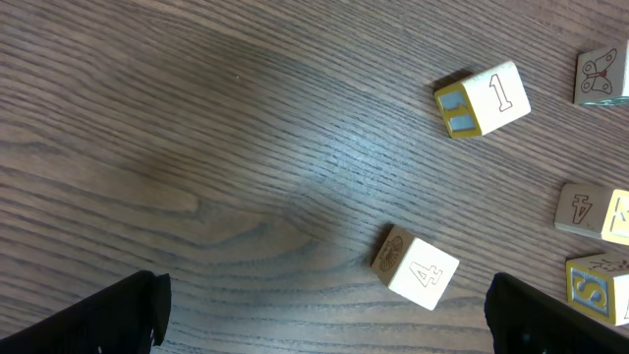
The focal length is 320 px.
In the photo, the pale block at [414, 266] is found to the right of the gripper.
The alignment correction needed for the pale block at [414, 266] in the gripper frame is 2.0 inches to the right and 1.6 inches down.
